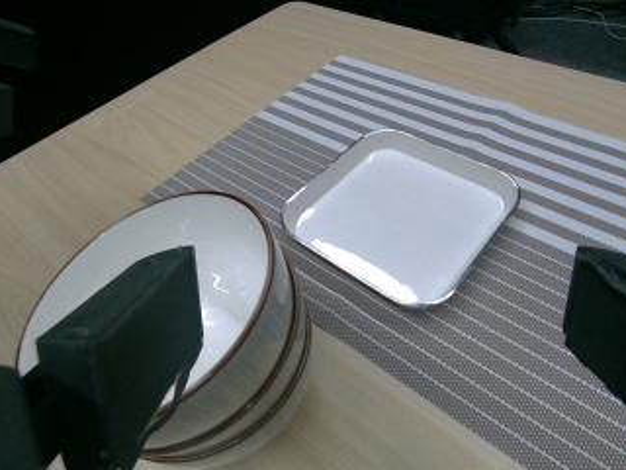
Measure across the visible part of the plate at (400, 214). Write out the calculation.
Physical span ~ 14.5 cm
Edge pixels: (333, 164), (475, 255)
Span in pixels = sqrt((475 - 333)**2 + (255 - 164)**2) = 169 px
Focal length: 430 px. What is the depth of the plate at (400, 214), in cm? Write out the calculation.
Depth = focal length * physical span / span in pixels = 430 * 14.5 / 169 = 36.9 cm
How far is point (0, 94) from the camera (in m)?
0.176
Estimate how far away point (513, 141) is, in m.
0.397
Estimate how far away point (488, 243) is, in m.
0.309
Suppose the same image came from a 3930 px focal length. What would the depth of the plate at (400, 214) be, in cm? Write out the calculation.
Depth = focal length * physical span / span in pixels = 3930 * 14.5 / 169 = 337.2 cm
